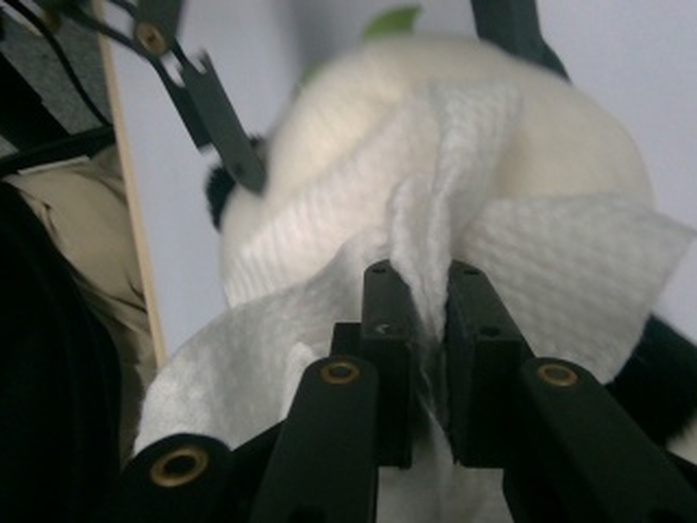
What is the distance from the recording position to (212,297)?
234 mm

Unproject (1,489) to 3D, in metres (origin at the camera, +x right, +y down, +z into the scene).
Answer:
(-0.196, 0.129, 0.275)

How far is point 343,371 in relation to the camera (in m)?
0.073

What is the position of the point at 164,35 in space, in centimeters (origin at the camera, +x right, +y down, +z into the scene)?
(-4.4, -5.4, 11.5)

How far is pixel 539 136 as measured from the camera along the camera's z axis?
0.368 feet

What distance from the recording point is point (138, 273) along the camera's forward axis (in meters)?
0.340

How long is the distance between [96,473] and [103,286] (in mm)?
125

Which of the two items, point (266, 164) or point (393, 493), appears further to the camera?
point (266, 164)

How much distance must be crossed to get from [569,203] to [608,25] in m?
0.185

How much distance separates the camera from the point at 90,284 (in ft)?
1.120

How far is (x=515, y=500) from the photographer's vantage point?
7.1 centimetres

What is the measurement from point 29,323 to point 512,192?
305mm

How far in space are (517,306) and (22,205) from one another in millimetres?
363

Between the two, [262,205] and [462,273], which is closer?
[462,273]

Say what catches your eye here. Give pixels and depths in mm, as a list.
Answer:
- white wet wipe (423, 249): 104 mm
- panda (552, 142): 113 mm

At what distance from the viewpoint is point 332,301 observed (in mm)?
114

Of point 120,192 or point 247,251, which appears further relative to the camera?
point 120,192

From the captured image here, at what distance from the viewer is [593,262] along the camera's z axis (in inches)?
4.16
